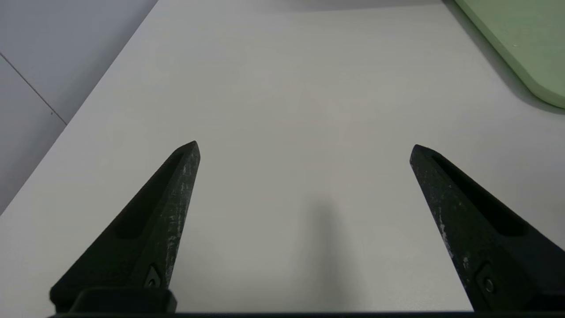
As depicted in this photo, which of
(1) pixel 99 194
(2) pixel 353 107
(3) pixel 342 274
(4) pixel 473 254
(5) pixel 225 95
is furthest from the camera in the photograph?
(5) pixel 225 95

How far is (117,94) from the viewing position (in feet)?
0.953

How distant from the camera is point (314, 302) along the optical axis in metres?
0.154

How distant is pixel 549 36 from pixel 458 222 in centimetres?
33.1

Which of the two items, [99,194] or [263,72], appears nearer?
[99,194]

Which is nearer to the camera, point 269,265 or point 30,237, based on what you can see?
point 269,265

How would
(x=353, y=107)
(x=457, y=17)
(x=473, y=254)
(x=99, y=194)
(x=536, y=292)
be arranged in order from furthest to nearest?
(x=457, y=17) > (x=353, y=107) > (x=99, y=194) > (x=473, y=254) > (x=536, y=292)

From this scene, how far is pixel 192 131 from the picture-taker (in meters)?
0.245

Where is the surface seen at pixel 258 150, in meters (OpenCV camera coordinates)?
(-0.019, -0.008, 0.226)

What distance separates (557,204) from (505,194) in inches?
1.12

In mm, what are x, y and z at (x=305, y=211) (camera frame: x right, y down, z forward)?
(16, 33, 189)

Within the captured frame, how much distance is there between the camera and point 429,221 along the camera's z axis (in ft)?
0.583

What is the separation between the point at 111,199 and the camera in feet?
0.678

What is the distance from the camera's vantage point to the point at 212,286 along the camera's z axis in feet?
0.535

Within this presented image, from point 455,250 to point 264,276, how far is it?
0.347ft

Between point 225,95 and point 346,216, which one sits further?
point 225,95

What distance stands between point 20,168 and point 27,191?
0.038m

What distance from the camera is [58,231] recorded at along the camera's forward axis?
0.193 meters

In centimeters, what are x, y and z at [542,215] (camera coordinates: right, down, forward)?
(16.1, 3.3, 17.4)

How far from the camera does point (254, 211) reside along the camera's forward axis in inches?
7.55

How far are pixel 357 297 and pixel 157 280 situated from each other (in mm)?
115

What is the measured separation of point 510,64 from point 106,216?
367mm

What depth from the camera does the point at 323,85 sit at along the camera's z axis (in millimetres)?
272
